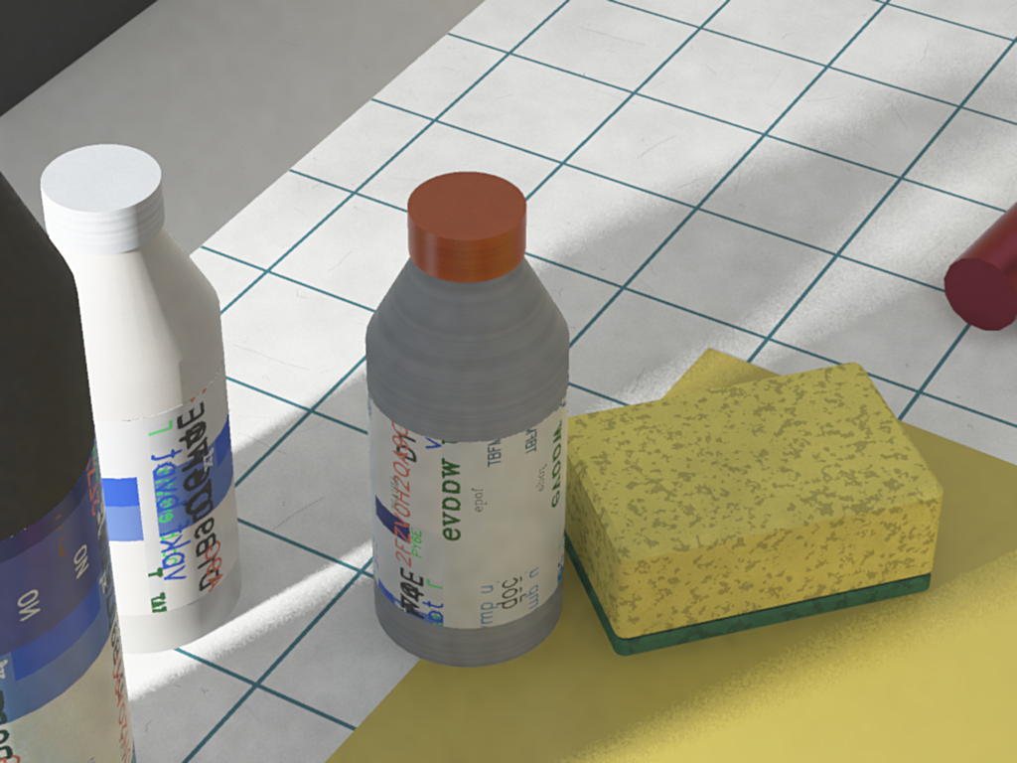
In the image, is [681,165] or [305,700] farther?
[681,165]

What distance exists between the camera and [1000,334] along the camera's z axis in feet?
2.737

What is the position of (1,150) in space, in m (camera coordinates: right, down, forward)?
(-0.487, -0.222, 2.495)

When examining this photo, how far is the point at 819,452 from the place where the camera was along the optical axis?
728 millimetres

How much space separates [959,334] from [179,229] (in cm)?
163.0

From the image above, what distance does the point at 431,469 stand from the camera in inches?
26.46

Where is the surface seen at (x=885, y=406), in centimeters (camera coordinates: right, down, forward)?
(10.8, 0.7, 74.3)

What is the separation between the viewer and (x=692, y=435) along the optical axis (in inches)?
28.85

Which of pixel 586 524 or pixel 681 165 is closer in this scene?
pixel 586 524

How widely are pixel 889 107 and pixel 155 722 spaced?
1.255 ft

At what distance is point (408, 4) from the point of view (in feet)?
8.892

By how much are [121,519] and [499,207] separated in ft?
0.438

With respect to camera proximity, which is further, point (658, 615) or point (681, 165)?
point (681, 165)

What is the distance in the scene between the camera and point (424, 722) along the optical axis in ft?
2.295

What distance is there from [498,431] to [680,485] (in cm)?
7.4

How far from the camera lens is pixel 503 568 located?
0.695 meters

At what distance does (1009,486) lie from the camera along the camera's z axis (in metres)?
0.776
